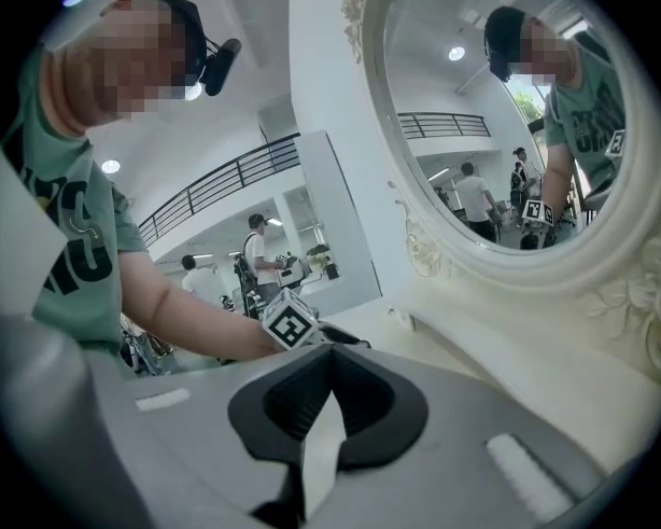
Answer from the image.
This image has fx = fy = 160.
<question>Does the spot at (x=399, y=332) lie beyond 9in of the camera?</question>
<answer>yes</answer>
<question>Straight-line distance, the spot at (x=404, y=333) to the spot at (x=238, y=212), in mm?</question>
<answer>3608mm</answer>
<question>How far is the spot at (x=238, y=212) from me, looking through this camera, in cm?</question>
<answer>304.0cm</answer>
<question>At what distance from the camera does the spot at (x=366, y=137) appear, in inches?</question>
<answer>18.7in</answer>
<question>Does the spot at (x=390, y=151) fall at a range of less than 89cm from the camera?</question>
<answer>yes</answer>
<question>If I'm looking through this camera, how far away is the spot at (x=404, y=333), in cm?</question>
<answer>40.2cm</answer>
